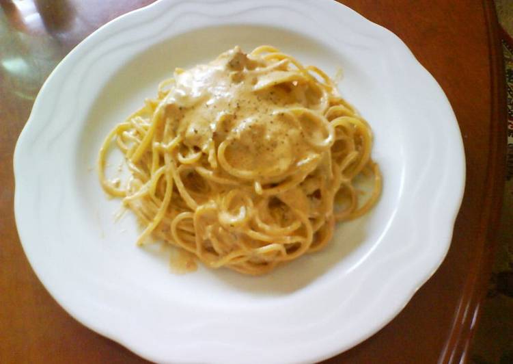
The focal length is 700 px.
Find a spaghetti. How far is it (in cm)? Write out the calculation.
Pixel: (245, 161)
Endpoints: (100, 169), (370, 152)
Size in pixels = √((370 − 100)² + (169 − 152)²) = 271 px
True size ≈ 16.5 cm
Distance = focal length × true size / size in pixels = 700 × 16.5 / 271 = 42.6 cm
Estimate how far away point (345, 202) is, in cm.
43.3
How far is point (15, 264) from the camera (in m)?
0.41
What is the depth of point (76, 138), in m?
0.45
